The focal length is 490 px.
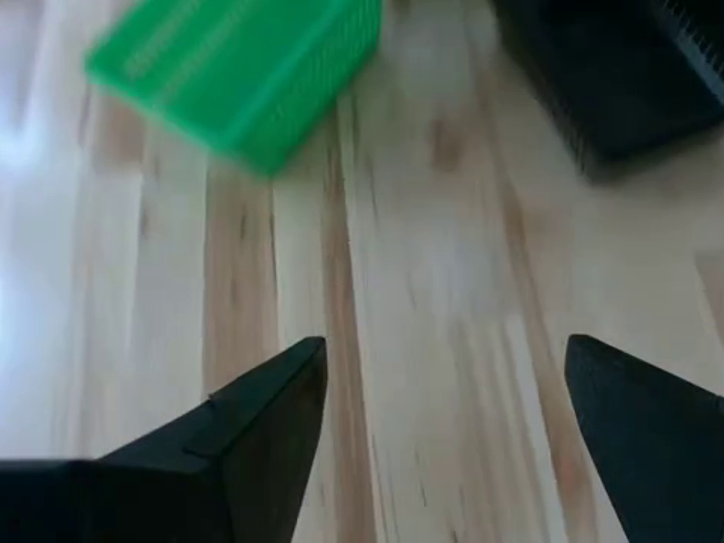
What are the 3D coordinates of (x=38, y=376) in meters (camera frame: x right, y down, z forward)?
(-0.186, 0.061, 0.298)

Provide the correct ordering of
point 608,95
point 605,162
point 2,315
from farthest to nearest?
point 2,315 → point 608,95 → point 605,162

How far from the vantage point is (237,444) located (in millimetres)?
63

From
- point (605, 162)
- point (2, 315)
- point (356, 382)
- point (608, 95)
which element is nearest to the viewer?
point (605, 162)

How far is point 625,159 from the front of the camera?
222 millimetres

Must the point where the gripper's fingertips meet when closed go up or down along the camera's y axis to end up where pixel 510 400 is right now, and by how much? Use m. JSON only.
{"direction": "down", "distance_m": 0.045}

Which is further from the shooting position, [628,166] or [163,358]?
[163,358]

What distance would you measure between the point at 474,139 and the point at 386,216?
0.072 metres

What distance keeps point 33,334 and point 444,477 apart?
0.254 metres

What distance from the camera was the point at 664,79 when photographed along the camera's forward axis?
0.278 meters

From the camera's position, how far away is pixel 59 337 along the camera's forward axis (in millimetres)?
304

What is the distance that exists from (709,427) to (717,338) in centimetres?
21.1

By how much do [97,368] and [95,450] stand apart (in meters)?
0.045

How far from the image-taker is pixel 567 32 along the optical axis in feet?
0.992

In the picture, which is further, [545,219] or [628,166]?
[545,219]

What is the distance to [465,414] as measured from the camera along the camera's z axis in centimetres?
24.1

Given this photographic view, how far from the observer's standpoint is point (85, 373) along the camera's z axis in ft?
0.960

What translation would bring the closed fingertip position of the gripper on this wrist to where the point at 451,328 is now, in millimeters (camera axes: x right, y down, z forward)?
(27, 10, 149)

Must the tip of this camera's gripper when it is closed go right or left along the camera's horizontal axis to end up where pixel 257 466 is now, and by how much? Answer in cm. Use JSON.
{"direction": "left", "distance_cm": 3.5}

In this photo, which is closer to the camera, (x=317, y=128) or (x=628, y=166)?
(x=628, y=166)

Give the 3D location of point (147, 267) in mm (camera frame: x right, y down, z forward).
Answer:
(-129, -2, 308)

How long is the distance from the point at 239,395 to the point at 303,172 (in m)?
0.245

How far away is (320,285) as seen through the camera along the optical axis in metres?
0.281

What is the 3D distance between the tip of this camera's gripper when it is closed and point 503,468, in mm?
150

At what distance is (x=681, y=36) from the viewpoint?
283 mm

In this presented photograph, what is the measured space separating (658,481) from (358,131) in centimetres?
27.2

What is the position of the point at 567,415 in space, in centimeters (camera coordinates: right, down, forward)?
(10.1, 7.1, 23.0)
